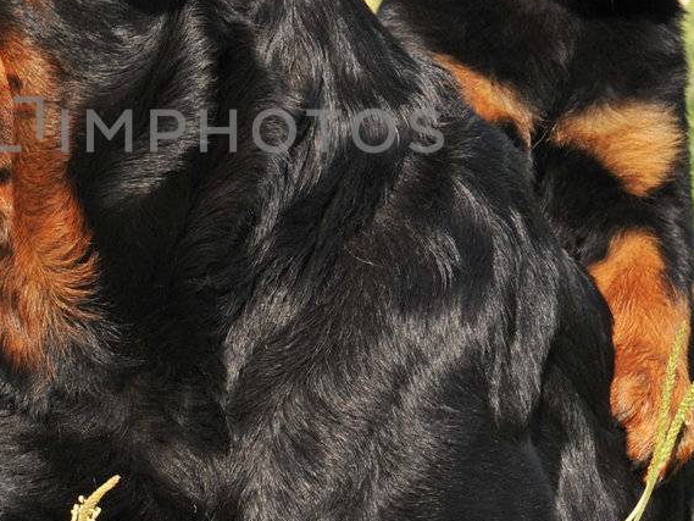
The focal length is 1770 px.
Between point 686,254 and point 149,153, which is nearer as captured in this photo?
point 149,153

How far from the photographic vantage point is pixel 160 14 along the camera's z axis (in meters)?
2.46

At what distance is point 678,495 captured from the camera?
10.4 ft

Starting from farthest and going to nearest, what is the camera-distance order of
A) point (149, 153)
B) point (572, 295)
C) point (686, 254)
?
1. point (686, 254)
2. point (572, 295)
3. point (149, 153)

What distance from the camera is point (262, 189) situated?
2.45 meters

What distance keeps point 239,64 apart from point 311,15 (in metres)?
0.13

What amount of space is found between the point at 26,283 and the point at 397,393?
1.81 feet

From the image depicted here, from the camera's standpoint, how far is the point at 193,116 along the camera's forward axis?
2448 millimetres

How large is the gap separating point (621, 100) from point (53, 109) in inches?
62.8

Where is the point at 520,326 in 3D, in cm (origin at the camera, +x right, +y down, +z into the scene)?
(26, 10, 270)

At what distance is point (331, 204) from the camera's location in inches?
97.5

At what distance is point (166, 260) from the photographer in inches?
97.1

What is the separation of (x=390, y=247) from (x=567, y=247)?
1178 mm

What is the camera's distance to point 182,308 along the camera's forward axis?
2455 mm

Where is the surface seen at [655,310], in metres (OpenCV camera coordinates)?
(0.56, 0.09, 3.31)

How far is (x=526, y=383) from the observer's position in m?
2.67

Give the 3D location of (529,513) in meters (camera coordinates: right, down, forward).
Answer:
(0.25, 0.35, 2.56)

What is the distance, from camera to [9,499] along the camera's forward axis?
8.12 feet

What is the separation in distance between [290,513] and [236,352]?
0.75 feet

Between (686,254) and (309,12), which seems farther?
(686,254)

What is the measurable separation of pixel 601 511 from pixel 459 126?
26.6 inches

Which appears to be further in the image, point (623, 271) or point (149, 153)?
point (623, 271)

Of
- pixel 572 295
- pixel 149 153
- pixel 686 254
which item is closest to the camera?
pixel 149 153
